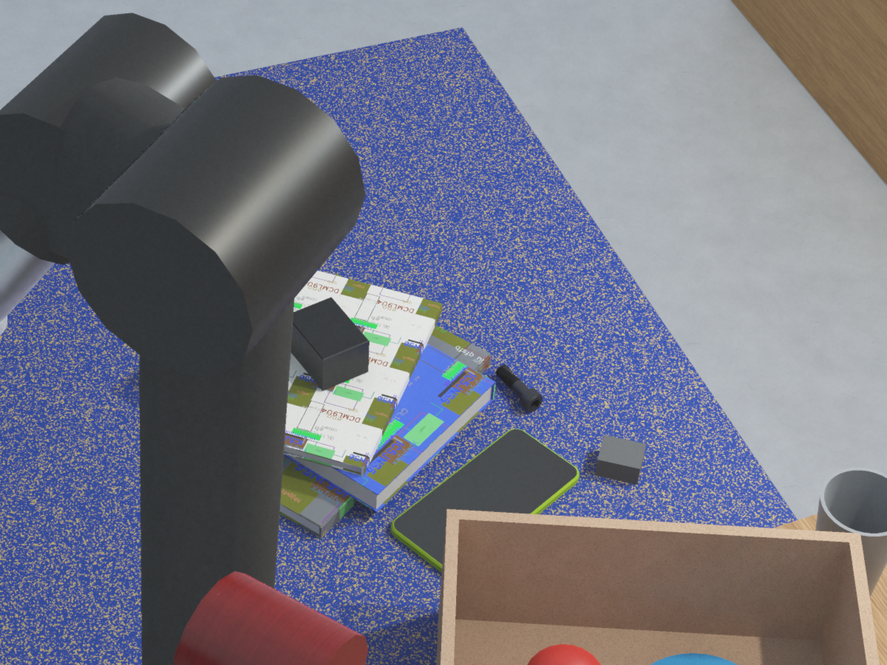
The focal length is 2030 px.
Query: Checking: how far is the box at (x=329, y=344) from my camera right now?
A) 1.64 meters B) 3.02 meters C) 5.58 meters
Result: A
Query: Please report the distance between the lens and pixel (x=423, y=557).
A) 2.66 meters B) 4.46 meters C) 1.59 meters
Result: C
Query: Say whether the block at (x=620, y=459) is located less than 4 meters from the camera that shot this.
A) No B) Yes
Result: B
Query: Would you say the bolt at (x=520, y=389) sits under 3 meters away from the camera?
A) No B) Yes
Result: B
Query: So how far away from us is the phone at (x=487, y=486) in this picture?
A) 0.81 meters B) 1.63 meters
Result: B
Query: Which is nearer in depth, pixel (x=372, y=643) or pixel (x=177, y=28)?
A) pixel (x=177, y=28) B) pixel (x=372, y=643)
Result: B
